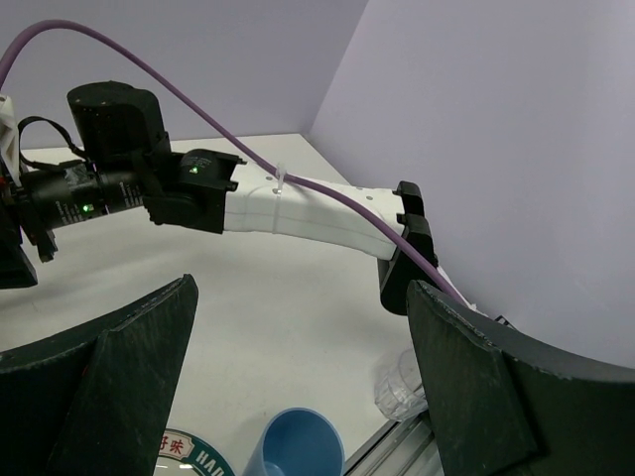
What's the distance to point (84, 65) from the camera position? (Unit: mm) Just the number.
627
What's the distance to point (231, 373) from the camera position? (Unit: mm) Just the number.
535
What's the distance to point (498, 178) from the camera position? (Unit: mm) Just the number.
810
